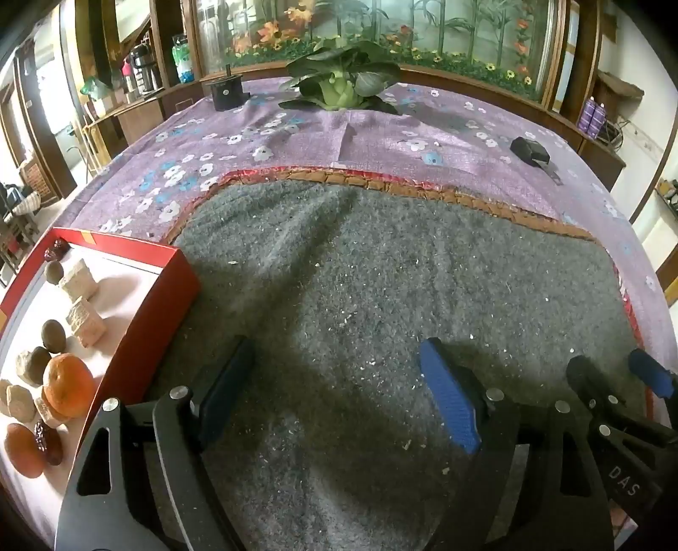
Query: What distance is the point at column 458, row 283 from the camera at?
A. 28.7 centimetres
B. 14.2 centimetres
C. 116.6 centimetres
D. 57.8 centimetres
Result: B
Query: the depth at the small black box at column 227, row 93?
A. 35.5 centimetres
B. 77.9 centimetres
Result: A
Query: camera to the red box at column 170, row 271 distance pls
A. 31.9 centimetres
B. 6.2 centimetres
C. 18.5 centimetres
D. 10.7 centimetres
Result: D
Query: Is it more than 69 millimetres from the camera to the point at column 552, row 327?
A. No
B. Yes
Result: B
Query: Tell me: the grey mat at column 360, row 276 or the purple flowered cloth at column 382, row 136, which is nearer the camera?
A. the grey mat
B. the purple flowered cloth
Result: A
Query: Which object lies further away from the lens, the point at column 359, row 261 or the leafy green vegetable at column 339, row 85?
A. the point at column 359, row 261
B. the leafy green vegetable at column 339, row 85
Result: B
